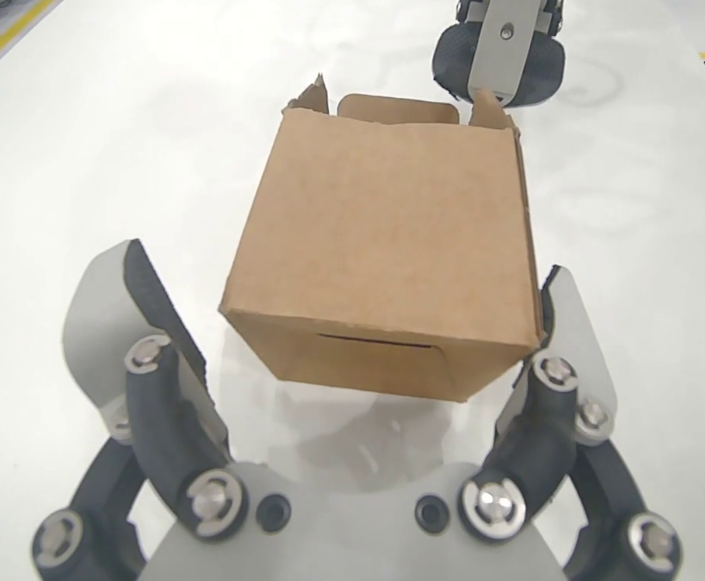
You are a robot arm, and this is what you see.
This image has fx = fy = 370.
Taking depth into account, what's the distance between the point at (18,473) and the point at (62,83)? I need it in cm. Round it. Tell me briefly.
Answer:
The straight-line distance between the point at (18,473) and the point at (62,83) is 28cm.
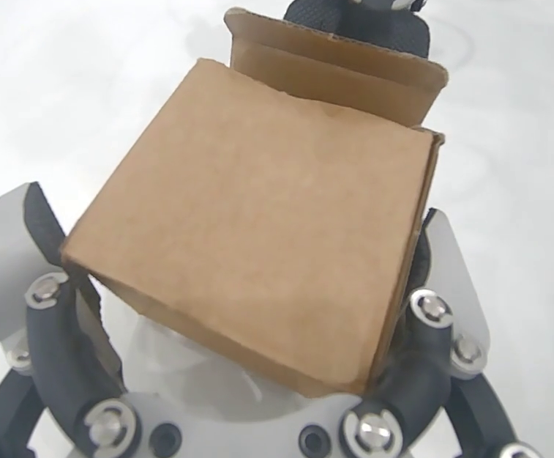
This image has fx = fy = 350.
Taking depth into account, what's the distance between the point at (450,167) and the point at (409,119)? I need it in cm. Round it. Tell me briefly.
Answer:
The straight-line distance between the point at (450,167) and the point at (409,119) is 12cm.
